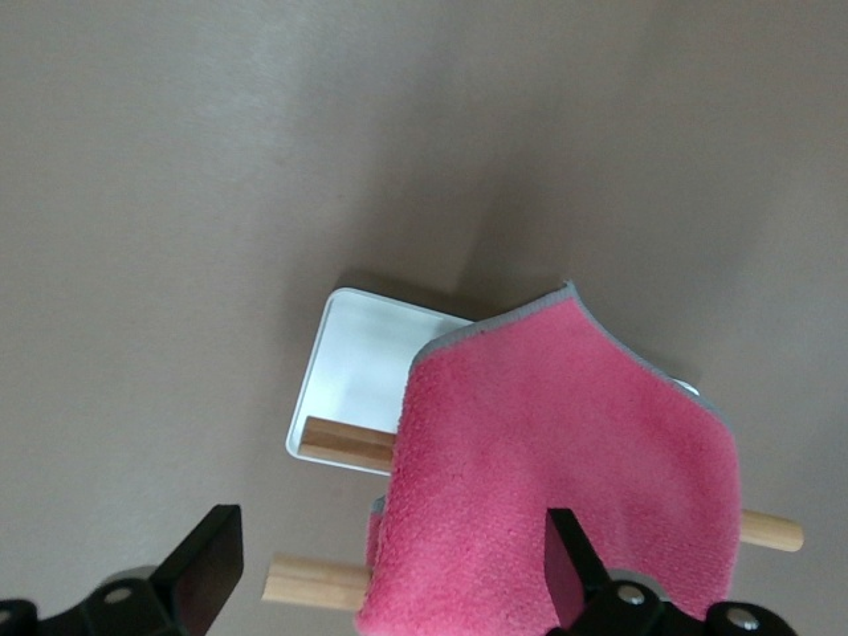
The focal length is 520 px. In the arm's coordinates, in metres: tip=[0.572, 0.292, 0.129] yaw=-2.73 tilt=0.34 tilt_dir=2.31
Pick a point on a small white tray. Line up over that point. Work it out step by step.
Small white tray: at (369, 338)
Going straight down, the gripper lands at: (392, 478)
Gap right in the picture ≈ -0.006 m
Gap up in the picture ≈ 0.003 m
Picture right, in the arm's axes = (cos(yaw), sin(yaw)) = (cos(-2.73), sin(-2.73)) = (-0.916, -0.400)
Picture up, in the arm's axes = (-sin(yaw), cos(yaw)) = (0.400, -0.916)
Move = gap right × picture right + gap up × picture up = -0.006 × (-0.916, -0.400) + 0.003 × (0.400, -0.916) = (0.007, 0.000) m
Target = tip + move = (0.572, 0.292) + (0.007, 0.000) = (0.579, 0.292) m
Length of the move = √(0.007² + 0.000²) = 0.007 m
Lined up already (within 0.02 m)? 0.007 < 0.02, so yes
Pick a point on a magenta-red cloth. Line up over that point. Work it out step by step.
Magenta-red cloth: at (534, 414)
Going straight down, the gripper lands at: (392, 478)
Gap right in the picture ≈ 0.063 m
Gap up in the picture ≈ -0.001 m
Picture right, in the arm's axes = (cos(yaw), sin(yaw)) = (cos(-2.73), sin(-2.73)) = (-0.916, -0.400)
Picture up, in the arm's axes = (-sin(yaw), cos(yaw)) = (0.400, -0.916)
Move = gap right × picture right + gap up × picture up = 0.063 × (-0.916, -0.400) + (-0.001) × (0.400, -0.916) = (-0.058, -0.024) m
Target = tip + move = (0.572, 0.292) + (-0.058, -0.024) = (0.514, 0.268) m
Length of the move = √((-0.058)² + (-0.024)²) = 0.063 m
Lined up already (within 0.02 m)? 0.063 ≥ 0.02, so no
